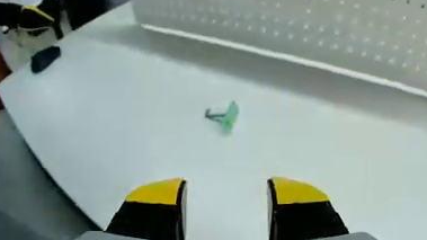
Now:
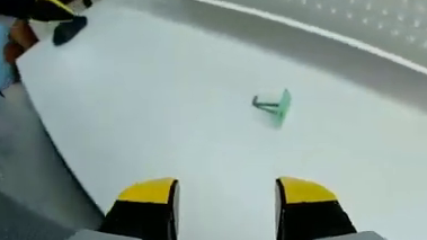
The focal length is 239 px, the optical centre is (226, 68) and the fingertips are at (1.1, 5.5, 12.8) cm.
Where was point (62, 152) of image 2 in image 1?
[46, 167]
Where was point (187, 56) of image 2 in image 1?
[150, 81]
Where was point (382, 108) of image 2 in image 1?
[322, 112]
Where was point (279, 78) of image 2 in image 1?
[229, 94]
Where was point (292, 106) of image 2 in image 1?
[239, 115]
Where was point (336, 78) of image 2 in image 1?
[279, 91]
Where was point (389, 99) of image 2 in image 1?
[329, 104]
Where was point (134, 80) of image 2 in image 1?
[105, 102]
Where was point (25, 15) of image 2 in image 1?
[13, 24]
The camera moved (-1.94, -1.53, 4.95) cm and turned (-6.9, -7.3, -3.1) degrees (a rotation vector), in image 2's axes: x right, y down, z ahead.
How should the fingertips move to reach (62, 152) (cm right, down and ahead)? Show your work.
Match in image 1: (46, 167)
Lens distortion: too large to triangulate
Depth ≈ 23.8 cm
Right of the camera ≈ -20.8 cm
Down from the camera ≈ 10.7 cm
From the fingertips = (right, down, depth) − fingertips = (-20.8, 10.7, 23.8) − (1.1, 5.5, 12.8) = (-21.9, 5.2, 11.0) cm
Between the fingers? no
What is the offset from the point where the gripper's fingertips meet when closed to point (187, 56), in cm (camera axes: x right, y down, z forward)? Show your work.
Match in image 1: (150, 81)
Lens distortion: small
With the camera's turn undone = (150, 81) rotated by (6.9, 7.3, 3.1) degrees = (183, 49)
Parallax in y = 49 − 56 = -7 px, too small to triangulate
Depth ≈ 35.9 cm
Right of the camera = (x − centre x) × depth ÷ focal length = (187 − 226) × 35.9 ÷ 239 = -5.9 cm
Down from the camera = (y − centre y) × depth ÷ focal length = (56 − 68) × 35.9 ÷ 239 = -1.8 cm
From the fingertips = (right, down, depth) − fingertips = (-5.9, -1.8, 35.9) − (1.1, 5.5, 12.8) = (-7.0, -7.3, 23.1) cm
Between the fingers? no
